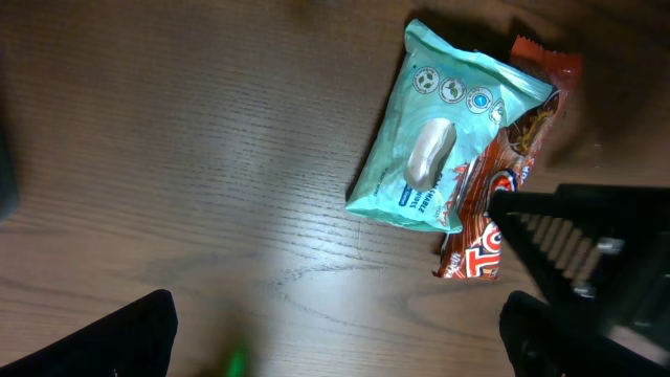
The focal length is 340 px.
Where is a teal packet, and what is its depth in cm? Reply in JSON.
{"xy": [462, 94], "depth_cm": 17.9}
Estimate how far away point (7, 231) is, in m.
0.26
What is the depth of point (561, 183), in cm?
24.8
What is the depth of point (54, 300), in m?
0.29
